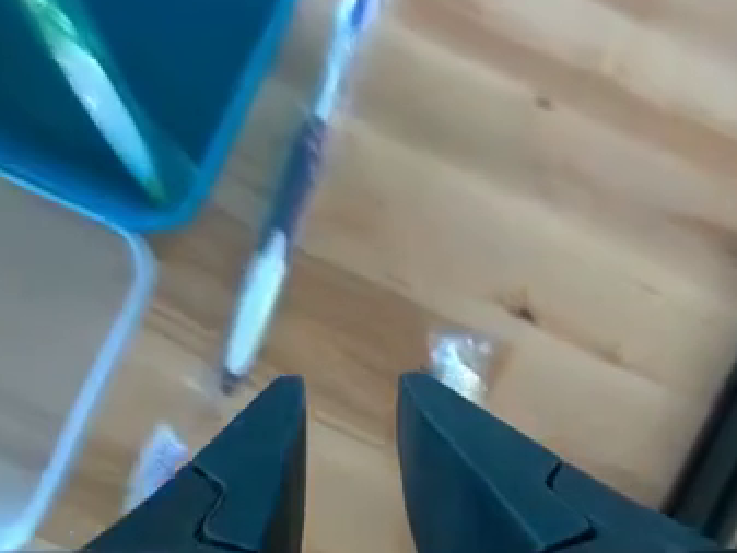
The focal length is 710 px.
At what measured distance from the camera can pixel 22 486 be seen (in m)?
0.294

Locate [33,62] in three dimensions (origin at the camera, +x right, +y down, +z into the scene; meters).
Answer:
(-0.142, -0.091, 0.288)

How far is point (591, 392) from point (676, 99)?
0.426 ft

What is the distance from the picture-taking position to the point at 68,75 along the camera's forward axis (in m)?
0.264

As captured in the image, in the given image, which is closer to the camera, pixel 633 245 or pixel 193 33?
pixel 193 33

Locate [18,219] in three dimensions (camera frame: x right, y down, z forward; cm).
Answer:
(-15.0, -2.4, 29.0)

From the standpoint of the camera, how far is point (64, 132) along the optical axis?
29.0 cm

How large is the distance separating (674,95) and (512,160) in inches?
2.90

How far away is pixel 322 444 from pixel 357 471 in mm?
19

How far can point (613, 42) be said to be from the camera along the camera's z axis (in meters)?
0.311

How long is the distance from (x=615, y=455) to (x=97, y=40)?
277mm

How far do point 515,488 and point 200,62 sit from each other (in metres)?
0.264

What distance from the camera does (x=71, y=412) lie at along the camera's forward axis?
0.296m

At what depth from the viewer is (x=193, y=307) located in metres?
0.299

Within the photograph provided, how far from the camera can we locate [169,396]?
0.300 metres

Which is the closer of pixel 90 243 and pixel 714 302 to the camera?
pixel 90 243

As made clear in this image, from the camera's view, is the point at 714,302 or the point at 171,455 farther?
the point at 714,302

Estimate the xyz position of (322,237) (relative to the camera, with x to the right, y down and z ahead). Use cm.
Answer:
(-2.0, -1.7, 30.3)

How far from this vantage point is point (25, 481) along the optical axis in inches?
11.59

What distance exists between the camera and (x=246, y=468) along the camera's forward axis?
7.2 centimetres

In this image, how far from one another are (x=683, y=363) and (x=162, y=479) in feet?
0.754
